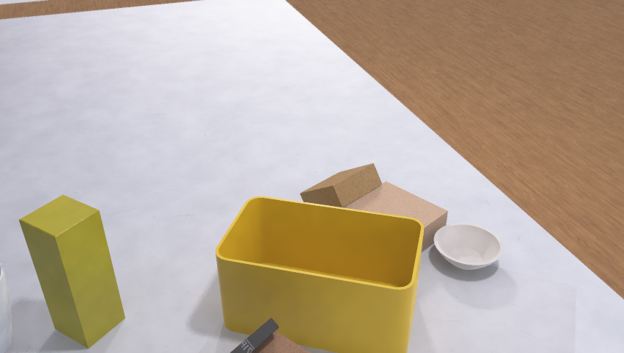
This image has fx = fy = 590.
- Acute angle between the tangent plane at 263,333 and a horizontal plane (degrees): 35
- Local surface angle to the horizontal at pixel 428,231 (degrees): 90
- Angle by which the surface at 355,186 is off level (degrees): 57
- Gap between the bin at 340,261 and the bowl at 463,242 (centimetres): 4.8
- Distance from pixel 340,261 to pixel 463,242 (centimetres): 16.2
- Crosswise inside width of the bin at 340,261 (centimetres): 10.7
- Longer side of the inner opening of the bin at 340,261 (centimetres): 18.7
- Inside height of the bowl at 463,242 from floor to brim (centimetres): 2.2
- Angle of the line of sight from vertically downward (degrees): 58
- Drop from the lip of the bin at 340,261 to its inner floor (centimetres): 9.3
